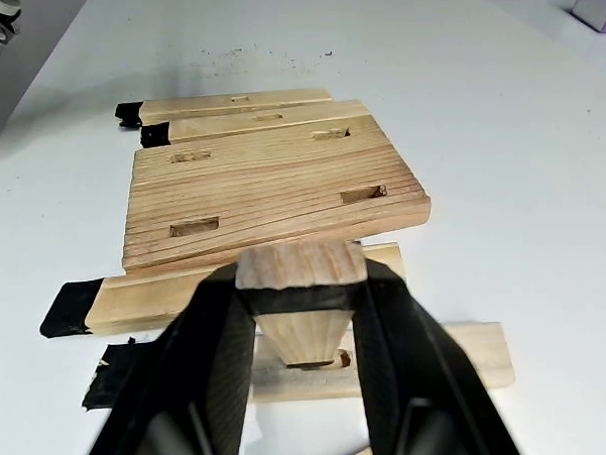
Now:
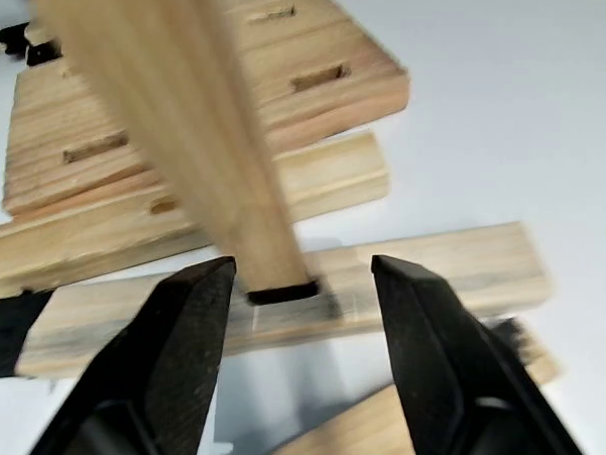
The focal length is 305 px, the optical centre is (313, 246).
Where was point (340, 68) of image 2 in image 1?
[379, 187]
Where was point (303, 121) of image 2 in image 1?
[347, 228]
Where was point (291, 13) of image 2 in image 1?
[346, 134]
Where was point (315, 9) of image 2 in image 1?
[365, 133]
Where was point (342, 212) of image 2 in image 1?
hidden
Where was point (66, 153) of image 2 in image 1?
[171, 228]
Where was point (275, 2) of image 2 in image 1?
[336, 120]
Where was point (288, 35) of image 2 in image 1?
[343, 153]
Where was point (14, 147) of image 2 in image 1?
[132, 216]
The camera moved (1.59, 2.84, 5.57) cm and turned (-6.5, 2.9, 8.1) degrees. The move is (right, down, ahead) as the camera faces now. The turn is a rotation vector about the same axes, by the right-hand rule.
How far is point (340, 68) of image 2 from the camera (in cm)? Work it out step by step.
Match in image 1: (379, 187)
Lens distortion: small
Without the rotation = (379, 187) rotated by (6.5, -2.9, -8.1) degrees = (353, 143)
Shift in y = 143 − 68 = 75 px
Pixels from centre = 143 − 246 = -103 px
Depth = (focal length × move down − pixels from centre × move ahead) ÷ shift = (305 × 2.84 − (-103) × 5.57) ÷ 75 = (866.2 − (-573.71)) ÷ 75 = 1439.91 ÷ 75 = 19.2 cm
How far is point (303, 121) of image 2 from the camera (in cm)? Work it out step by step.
Match in image 1: (347, 228)
Lens distortion: small
Without the rotation = (347, 228) rotated by (6.5, -2.9, -8.1) degrees = (326, 190)
Shift in y = 190 − 121 = 69 px
Pixels from centre = 190 − 246 = -56 px
Depth = (focal length × move down − pixels from centre × move ahead) ÷ shift = (305 × 2.84 − (-56) × 5.57) ÷ 69 = (866.2 − (-311.92)) ÷ 69 = 1178.12 ÷ 69 = 17.1 cm
